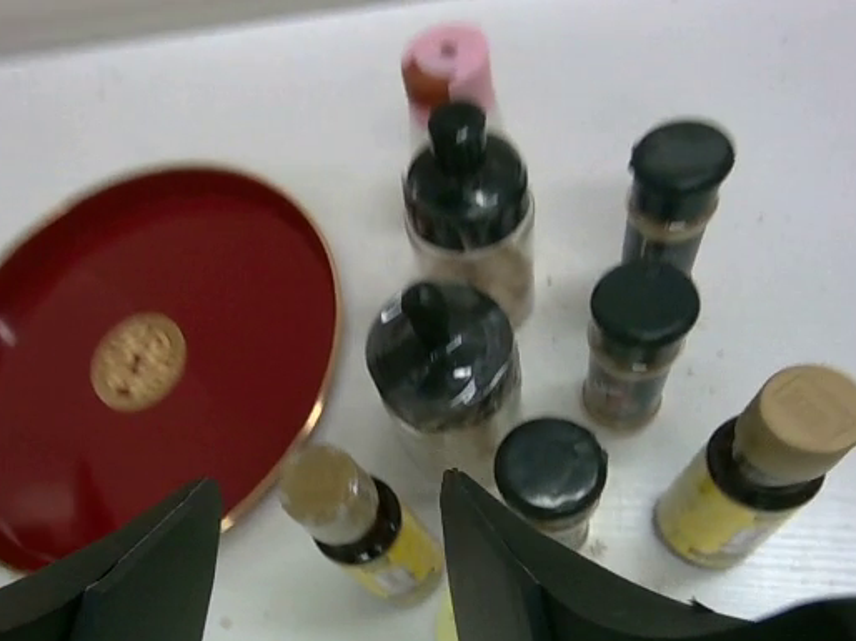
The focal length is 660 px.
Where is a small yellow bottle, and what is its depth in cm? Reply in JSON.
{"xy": [365, 523], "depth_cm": 22.9}
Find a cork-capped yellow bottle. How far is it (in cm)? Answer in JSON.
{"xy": [755, 465], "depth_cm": 20.2}
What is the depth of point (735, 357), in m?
0.34
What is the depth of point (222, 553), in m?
0.38
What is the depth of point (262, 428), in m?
0.40
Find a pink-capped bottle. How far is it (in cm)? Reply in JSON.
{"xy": [448, 67], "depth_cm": 33.5}
